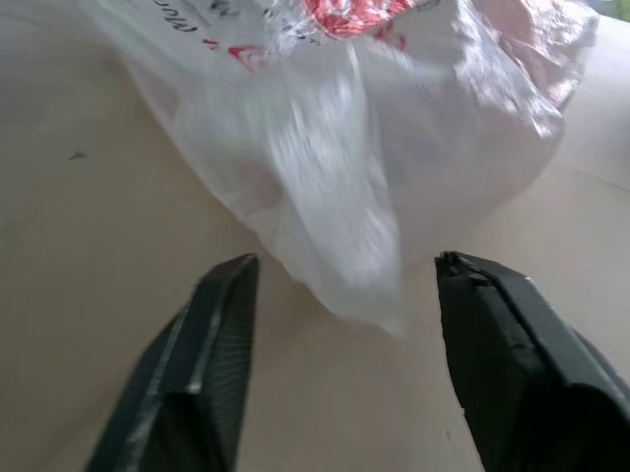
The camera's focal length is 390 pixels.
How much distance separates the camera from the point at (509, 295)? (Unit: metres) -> 0.070m.
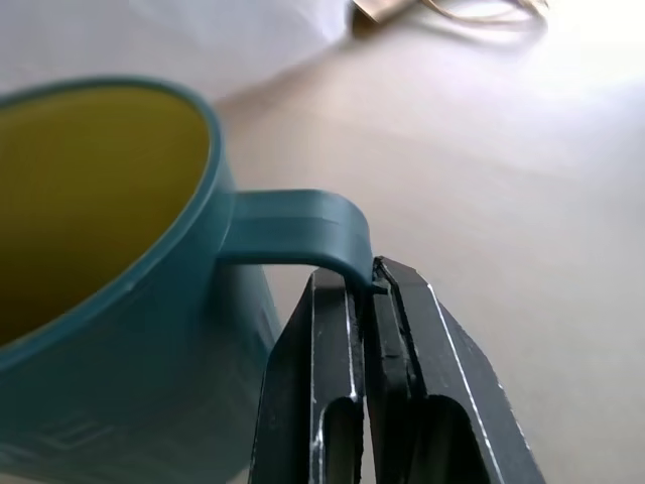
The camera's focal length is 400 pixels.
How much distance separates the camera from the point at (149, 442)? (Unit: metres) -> 0.079m.
